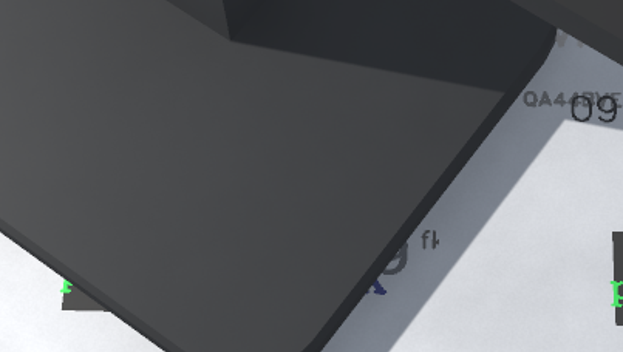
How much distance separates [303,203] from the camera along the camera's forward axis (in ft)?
1.660

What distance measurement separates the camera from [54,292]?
0.509m

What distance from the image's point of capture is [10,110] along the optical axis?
52.5 cm

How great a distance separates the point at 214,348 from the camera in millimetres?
488

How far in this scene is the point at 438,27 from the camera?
0.529 meters

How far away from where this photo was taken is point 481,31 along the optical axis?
1.730ft

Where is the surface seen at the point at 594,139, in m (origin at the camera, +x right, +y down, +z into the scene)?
(0.087, -0.011, 0.520)

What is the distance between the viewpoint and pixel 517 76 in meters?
0.520

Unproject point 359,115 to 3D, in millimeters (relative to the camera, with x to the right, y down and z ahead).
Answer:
(15, -19, 517)

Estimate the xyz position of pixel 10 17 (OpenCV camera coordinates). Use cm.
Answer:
(-9.7, -5.1, 53.9)

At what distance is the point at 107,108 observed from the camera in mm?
523

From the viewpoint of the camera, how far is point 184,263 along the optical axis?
500 millimetres

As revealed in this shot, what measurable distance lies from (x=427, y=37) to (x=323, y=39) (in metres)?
0.032
